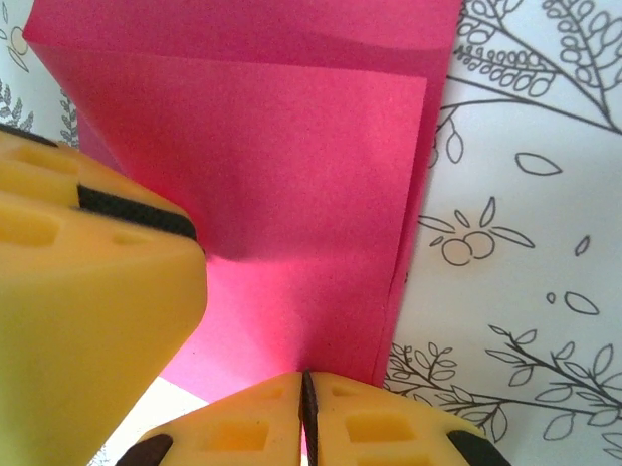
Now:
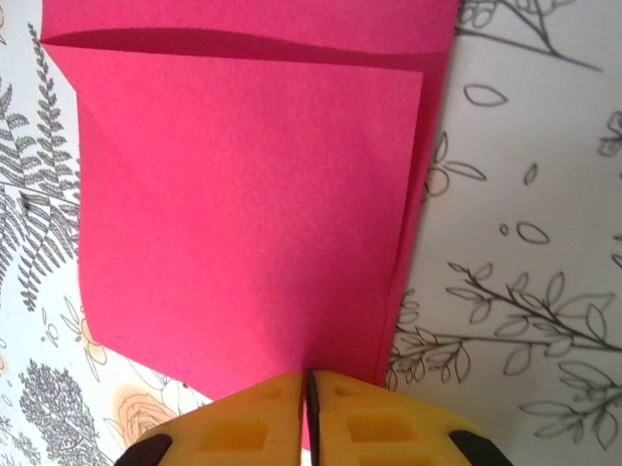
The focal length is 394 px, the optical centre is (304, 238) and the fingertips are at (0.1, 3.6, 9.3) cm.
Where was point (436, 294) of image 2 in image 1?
[475, 355]
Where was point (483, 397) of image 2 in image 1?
[520, 458]
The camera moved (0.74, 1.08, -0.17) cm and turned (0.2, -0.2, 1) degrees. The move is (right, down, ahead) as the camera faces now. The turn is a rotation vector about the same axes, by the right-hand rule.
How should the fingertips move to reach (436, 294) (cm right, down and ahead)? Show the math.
Same point in image 1: (475, 355)
Lens distortion: small
With the camera's turn undone = (475, 355) rotated by (-0.2, 0.2, -1) degrees = (479, 354)
Shift in y = 354 - 294 = 60 px
Pixels from centre = 354 - 238 = 116 px
Depth = (focal length · move down - pixels from centre · move ahead) / shift = (394 · 1.08 - 116 · (-0.17)) / 60 = (425.52 - (-19.72)) / 60 = 445.24 / 60 = 7.4 cm
Right of the camera = (x - centre x) · depth / focal length = (436 - 304) · 7.4 / 394 = 2.5 cm
Down from the camera = (y - centre y) · depth / focal length = (294 - 238) · 7.4 / 394 = 1.1 cm
From the fingertips = (right, down, depth) - fingertips = (2.5, 1.1, 7.4) - (0.1, 3.6, 9.3) = (2.4, -2.5, -1.9) cm
Would the fingertips close on that exact spot? no
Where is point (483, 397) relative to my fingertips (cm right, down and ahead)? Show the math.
Same point in image 1: (520, 458)
Lens distortion: small
With the camera's turn undone = (520, 458) rotated by (-0.2, 0.2, -1) degrees = (526, 456)
Shift in y = 456 - 397 = 59 px
Pixels from centre = 456 - 238 = 218 px
Depth = (focal length · move down - pixels from centre · move ahead) / shift = (394 · 1.08 - 218 · (-0.17)) / 59 = (425.52 - (-37.06)) / 59 = 462.58 / 59 = 7.8 cm
Right of the camera = (x - centre x) · depth / focal length = (483 - 304) · 7.8 / 394 = 3.5 cm
Down from the camera = (y - centre y) · depth / focal length = (397 - 238) · 7.8 / 394 = 3.1 cm
From the fingertips = (right, down, depth) - fingertips = (3.5, 3.1, 7.8) - (0.1, 3.6, 9.3) = (3.4, -0.5, -1.5) cm
Would the fingertips close on that exact spot? maybe
